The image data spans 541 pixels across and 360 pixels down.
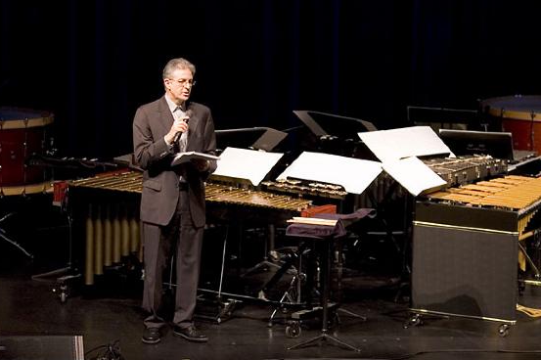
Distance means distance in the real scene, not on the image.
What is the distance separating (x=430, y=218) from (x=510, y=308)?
746 mm

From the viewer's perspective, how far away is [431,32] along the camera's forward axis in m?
21.3

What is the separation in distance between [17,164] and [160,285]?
3696mm

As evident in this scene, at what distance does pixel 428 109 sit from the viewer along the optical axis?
60.7ft

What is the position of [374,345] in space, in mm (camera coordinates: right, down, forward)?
(625, 1000, 14664)

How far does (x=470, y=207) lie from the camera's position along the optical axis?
14940 millimetres

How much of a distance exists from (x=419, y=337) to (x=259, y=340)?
3.38 ft

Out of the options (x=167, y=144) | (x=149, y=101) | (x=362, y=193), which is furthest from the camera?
(x=149, y=101)

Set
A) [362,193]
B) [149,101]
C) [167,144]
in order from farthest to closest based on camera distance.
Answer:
[149,101], [362,193], [167,144]

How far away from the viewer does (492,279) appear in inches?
593

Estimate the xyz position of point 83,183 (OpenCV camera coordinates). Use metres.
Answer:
(-1.23, 0.02, 16.04)

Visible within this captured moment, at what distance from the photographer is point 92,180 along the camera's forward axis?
16318mm

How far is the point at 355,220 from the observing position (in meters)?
14.6

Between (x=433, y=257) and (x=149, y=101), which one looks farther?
(x=149, y=101)

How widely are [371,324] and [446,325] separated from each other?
496 mm

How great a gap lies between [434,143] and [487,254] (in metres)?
1.70

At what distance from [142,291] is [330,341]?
2672 millimetres

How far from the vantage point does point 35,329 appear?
15.0 metres

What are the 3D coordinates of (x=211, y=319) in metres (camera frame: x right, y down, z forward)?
(-0.37, 0.89, 15.50)

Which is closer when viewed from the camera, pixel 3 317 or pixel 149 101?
pixel 3 317

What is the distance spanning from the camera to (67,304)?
16118 mm

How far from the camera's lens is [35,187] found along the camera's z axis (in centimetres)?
1854

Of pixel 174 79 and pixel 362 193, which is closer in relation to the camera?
pixel 174 79
